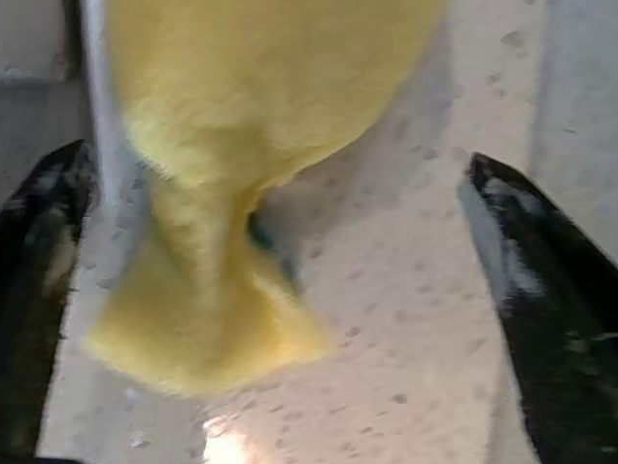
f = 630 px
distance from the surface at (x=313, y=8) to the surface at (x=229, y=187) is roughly 0.035 metres
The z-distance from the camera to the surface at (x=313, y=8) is 0.111 metres.
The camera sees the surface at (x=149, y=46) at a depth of 0.110 metres.
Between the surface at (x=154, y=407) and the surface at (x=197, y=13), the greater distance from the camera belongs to the surface at (x=154, y=407).
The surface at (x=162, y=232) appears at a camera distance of 0.124 metres.
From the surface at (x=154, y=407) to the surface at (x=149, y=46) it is 0.084 metres.
